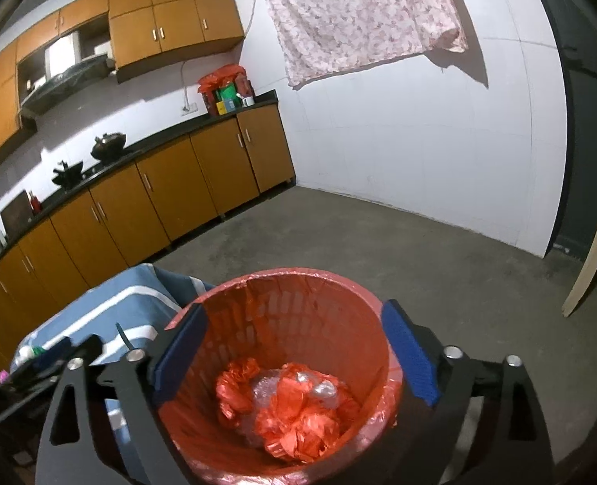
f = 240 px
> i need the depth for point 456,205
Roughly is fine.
Point 456,205 is at a depth of 102 cm.
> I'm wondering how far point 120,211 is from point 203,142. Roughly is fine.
Straight-line distance, point 203,142 to point 120,211: 74 cm.
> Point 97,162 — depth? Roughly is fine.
By my estimate, point 97,162 is 132 cm from the camera.
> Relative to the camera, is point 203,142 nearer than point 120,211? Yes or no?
no
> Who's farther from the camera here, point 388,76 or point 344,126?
Depth comparison of point 388,76 and point 344,126: the farther is point 344,126.
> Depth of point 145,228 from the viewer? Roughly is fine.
The z-distance from the camera to point 145,228 is 141 cm.
